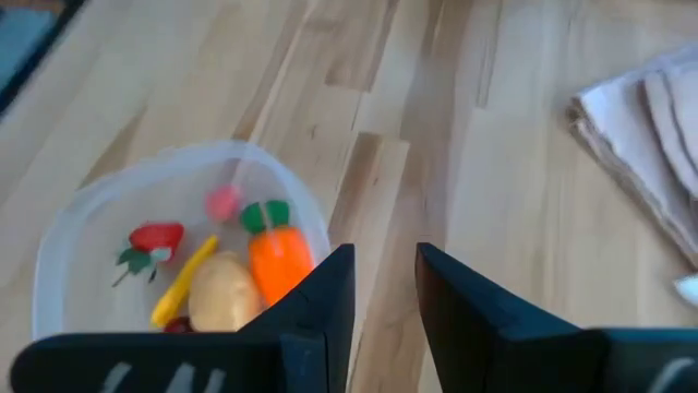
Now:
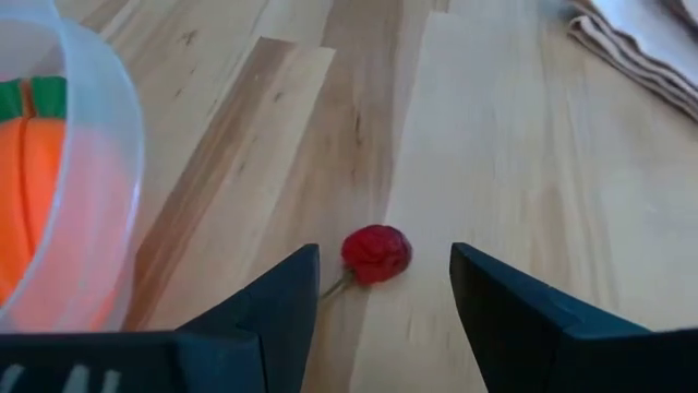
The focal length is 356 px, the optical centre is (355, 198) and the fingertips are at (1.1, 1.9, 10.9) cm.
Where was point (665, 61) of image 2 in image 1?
[630, 163]
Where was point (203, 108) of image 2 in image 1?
[331, 191]
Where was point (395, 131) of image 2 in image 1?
[448, 210]
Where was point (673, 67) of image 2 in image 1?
[634, 168]
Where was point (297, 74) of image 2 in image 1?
[386, 164]
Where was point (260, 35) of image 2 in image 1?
[359, 130]
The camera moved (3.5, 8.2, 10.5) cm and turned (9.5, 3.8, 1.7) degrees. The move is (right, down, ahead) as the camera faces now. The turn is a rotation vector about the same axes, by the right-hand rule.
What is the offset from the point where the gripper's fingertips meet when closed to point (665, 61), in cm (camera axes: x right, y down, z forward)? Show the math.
Same point in image 1: (630, 163)
Lens distortion: small
With the camera's turn undone = (630, 163) rotated by (-9.5, -3.8, -1.7) degrees = (593, 215)
Shift in y = 215 - 61 = 154 px
Pixels from centre = 215 - 198 = 17 px
Depth = (focal length × move down - pixels from centre × move ahead) / shift = (356 × 8.2 - 17 × 10.5) / 154 = (2919.2 - 178.5) / 154 = 2740.7 / 154 = 17.8 cm
Right of the camera ≈ 15.7 cm
Down from the camera ≈ -6.9 cm
From the fingertips = (right, down, depth) - fingertips = (15.7, -6.9, 17.8) - (1.1, 1.9, 10.9) = (14.6, -8.8, 6.9) cm
Is that point where the fingertips would close? no
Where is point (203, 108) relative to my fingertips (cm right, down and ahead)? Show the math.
Same point in image 1: (331, 191)
Lens distortion: small
With the camera's turn undone = (331, 191) rotated by (-9.5, -3.8, -1.7) degrees = (307, 252)
Shift in y = 252 - 108 = 144 px
Pixels from centre = 252 - 198 = 54 px
Depth = (focal length × move down - pixels from centre × move ahead) / shift = (356 × 8.2 - 54 × 10.5) / 144 = (2919.2 - 567) / 144 = 2352.2 / 144 = 16.3 cm
Right of the camera = (x - centre x) × depth / focal length = (203 - 355) × 16.3 / 356 = -7.0 cm
Down from the camera = (y - centre y) × depth / focal length = (108 - 198) × 16.3 / 356 = -4.1 cm
From the fingertips = (right, down, depth) - fingertips = (-7.0, -4.1, 16.3) - (1.1, 1.9, 10.9) = (-8.1, -6.0, 5.4) cm
Is that point where the fingertips would close? no
